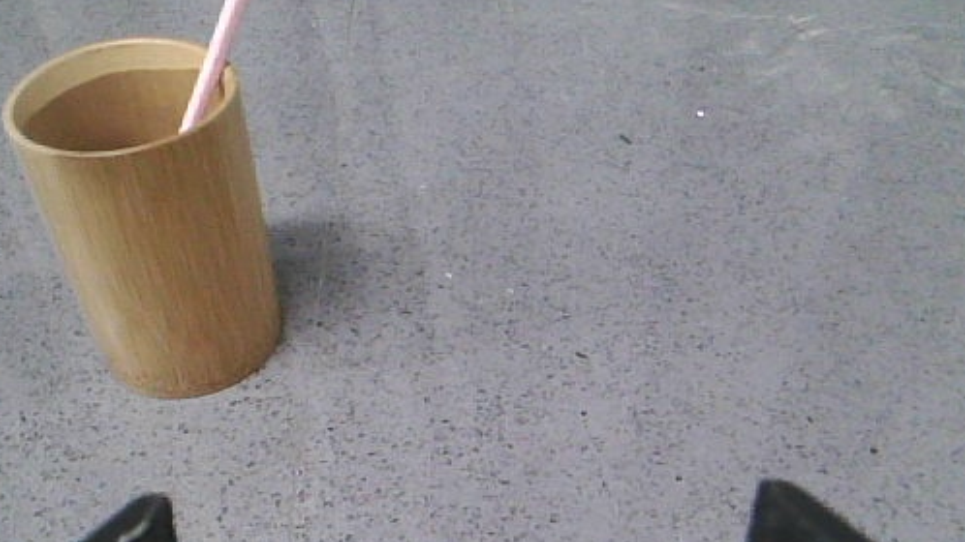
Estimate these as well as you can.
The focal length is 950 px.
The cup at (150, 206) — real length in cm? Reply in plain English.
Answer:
Roughly 14.6 centimetres.
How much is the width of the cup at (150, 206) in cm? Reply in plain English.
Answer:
7.8 centimetres or so.
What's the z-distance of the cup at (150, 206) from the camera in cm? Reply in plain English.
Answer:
Depth: 33.6 centimetres.
